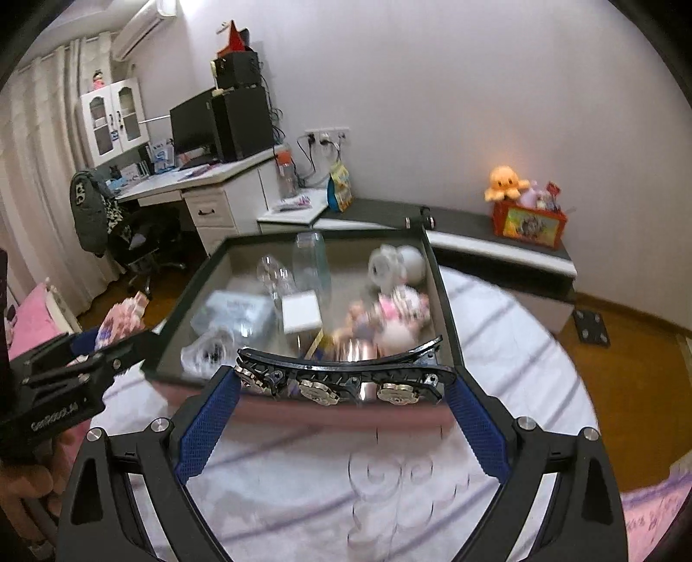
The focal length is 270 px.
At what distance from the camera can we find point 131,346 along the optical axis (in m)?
0.12

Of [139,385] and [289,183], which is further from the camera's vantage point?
[289,183]

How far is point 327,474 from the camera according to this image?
173 mm

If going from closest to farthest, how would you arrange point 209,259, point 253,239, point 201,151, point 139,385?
1. point 139,385
2. point 209,259
3. point 253,239
4. point 201,151

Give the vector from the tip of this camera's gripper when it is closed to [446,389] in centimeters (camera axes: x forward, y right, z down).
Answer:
(-2.4, 4.5, 0.4)

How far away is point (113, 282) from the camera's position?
6.061 ft

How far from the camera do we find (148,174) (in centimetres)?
173.6

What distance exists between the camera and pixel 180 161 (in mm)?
1585

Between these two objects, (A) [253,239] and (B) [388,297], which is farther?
(A) [253,239]

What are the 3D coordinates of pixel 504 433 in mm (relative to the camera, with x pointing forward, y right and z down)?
(62, 50, 42)

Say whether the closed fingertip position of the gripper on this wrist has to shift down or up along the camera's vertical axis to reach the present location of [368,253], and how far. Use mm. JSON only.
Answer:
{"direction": "up", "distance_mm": 94}

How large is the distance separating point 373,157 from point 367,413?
128.8cm

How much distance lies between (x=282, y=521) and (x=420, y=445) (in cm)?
12.4

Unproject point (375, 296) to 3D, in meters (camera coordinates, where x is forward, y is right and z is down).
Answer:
(0.314, 0.041, 0.000)

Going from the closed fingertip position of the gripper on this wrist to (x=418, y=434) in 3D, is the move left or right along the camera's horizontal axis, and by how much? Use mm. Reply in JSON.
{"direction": "right", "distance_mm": 61}

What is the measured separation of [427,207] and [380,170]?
30.9 centimetres

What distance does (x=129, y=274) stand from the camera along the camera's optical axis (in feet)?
6.16

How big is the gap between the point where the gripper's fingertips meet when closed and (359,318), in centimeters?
11.9

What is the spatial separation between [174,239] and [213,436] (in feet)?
6.51

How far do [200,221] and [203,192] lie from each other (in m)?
0.17

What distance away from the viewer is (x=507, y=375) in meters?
0.21

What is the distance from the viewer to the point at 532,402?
0.607 ft

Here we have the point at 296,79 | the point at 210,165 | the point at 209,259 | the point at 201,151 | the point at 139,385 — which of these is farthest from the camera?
the point at 201,151

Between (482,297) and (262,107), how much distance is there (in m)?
1.36

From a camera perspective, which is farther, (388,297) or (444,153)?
(444,153)

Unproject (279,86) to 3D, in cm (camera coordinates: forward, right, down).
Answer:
(107.1, -32.5, -112.0)

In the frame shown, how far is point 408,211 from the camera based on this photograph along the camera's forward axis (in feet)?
3.92
